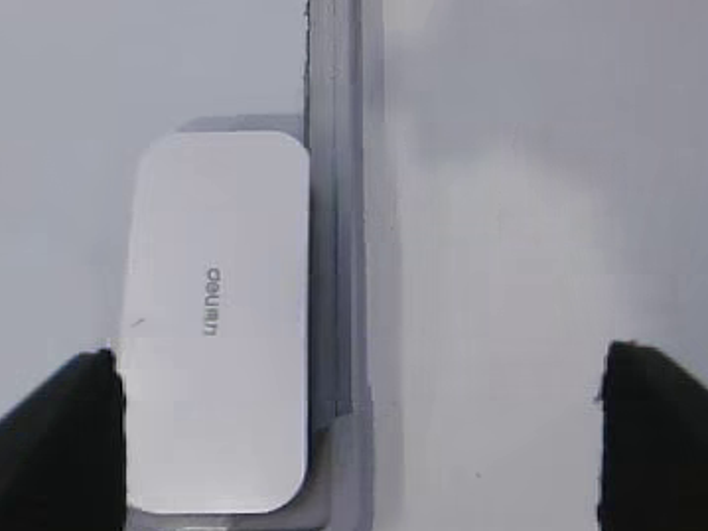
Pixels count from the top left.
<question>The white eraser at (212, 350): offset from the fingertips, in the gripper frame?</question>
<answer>left 4.4 cm, down 9.7 cm and forward 16.5 cm</answer>
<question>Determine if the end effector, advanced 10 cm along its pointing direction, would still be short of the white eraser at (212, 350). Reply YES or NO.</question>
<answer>YES</answer>
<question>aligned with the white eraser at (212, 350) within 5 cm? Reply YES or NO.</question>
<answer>NO</answer>
